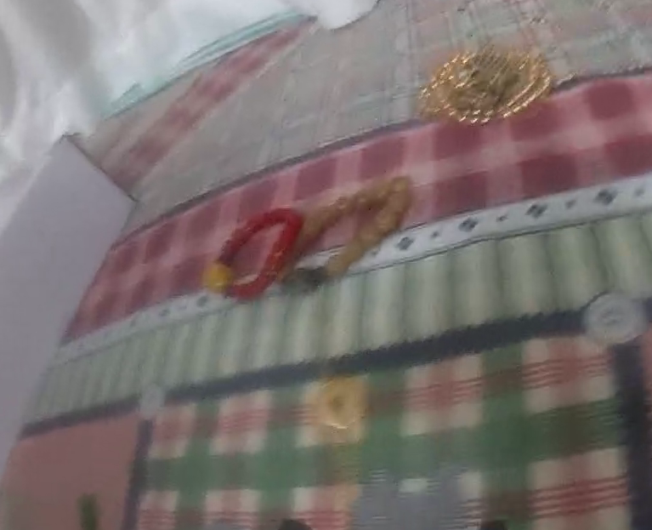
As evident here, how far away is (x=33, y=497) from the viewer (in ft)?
0.97

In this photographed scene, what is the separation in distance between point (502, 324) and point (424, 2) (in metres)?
0.35

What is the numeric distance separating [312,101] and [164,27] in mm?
358

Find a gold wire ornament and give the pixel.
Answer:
(485, 84)

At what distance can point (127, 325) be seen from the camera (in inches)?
13.42

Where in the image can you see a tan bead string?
(371, 220)

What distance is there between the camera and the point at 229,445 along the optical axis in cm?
23.1

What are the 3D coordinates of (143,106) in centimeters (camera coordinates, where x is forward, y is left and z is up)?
(64.1, 24.0, 21.8)

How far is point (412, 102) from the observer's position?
0.33 metres

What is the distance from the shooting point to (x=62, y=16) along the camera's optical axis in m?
0.58

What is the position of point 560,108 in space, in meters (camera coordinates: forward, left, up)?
(0.260, -0.124, 0.093)

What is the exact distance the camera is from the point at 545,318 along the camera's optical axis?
189 millimetres

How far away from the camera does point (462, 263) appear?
22.6 cm

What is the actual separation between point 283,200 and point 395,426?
0.18 meters

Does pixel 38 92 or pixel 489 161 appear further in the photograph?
pixel 38 92

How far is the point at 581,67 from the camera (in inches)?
10.81

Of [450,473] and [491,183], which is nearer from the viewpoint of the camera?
[450,473]

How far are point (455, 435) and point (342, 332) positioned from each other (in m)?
0.08

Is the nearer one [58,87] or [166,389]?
[166,389]
